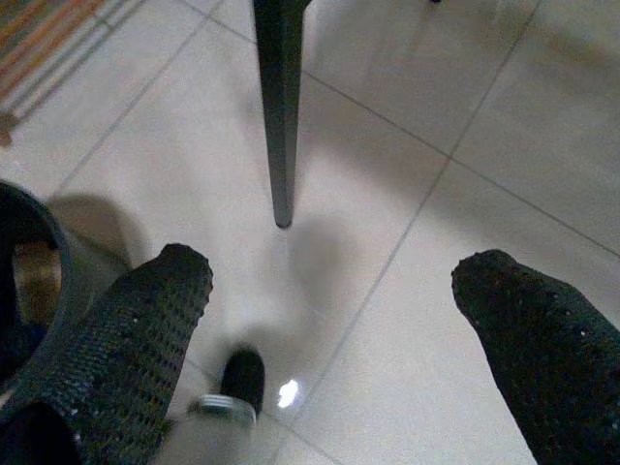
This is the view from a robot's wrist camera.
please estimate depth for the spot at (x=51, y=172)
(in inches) 27.4 in
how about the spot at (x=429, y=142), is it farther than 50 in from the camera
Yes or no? No
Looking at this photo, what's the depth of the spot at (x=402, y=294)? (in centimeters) 67.6 cm
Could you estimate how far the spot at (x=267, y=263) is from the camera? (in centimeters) 67.4 cm
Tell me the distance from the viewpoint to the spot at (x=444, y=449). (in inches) 24.3 in
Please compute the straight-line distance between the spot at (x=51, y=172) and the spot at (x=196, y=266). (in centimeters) 74.5 cm
